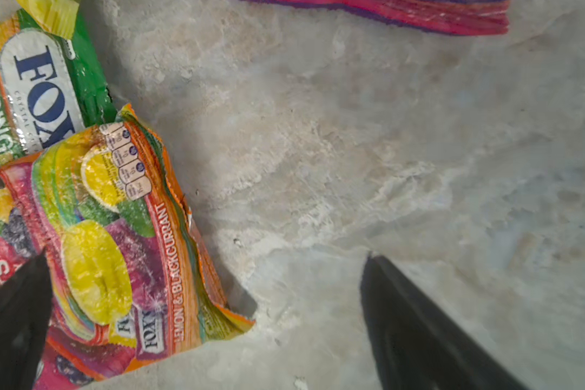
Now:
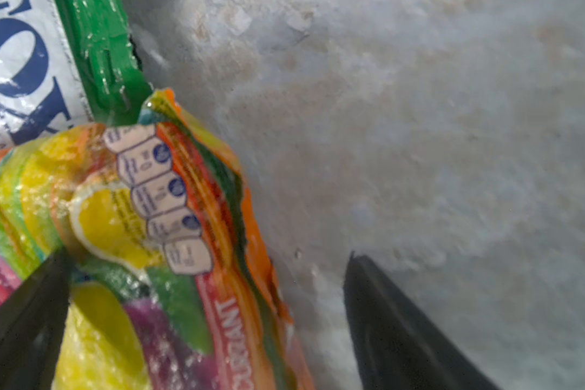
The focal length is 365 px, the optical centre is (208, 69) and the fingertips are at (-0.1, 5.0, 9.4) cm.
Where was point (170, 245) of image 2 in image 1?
[129, 183]
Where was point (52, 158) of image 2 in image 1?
[72, 144]
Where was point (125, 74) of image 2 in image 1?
[104, 106]
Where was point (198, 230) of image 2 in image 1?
[143, 171]
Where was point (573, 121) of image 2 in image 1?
[295, 104]
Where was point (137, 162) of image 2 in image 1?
[115, 138]
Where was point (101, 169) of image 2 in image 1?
[98, 143]
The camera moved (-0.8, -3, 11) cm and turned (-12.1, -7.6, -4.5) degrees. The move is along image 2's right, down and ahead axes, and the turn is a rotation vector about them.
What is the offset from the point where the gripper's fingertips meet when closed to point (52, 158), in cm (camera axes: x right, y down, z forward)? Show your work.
Match in image 1: (72, 144)
Lens distortion: small
With the camera's turn undone = (72, 144) rotated by (12.1, 7.6, 4.5) degrees = (125, 56)
Disparity in y = 56 − 158 = -102 px
Pixels from centre = 56 − 69 = -13 px
Depth = (focal length × move down − pixels from centre × move ahead) / disparity = (365 × (-3) − (-13) × 11) / (-102) = (-1095 − (-143)) / (-102) = -952 / (-102) = 9.3 cm
Right of the camera = (x − centre x) × depth / focal length = (52 − 208) × 9.3 / 365 = -4.0 cm
Down from the camera = (y − centre y) × depth / focal length = (158 − 69) × 9.3 / 365 = 2.3 cm
From the fingertips = (right, down, depth) − fingertips = (-4.0, 2.3, 9.3) − (-0.1, 5.0, 9.4) = (-3.9, -2.7, -0.1) cm
Between the fingers? no
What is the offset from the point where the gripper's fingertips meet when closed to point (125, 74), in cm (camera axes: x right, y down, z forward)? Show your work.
Match in image 1: (104, 106)
Lens distortion: small, but non-square pixels can throw off triangulation
Depth ≈ 9.9 cm
Right of the camera = (x − centre x) × depth / focal length = (125 − 208) × 9.9 / 365 = -2.3 cm
Down from the camera = (y − centre y) × depth / focal length = (74 − 69) × 9.9 / 365 = 0.1 cm
From the fingertips = (right, down, depth) − fingertips = (-2.3, 0.1, 9.9) − (-0.1, 5.0, 9.4) = (-2.2, -4.9, 0.5) cm
Between the fingers? no
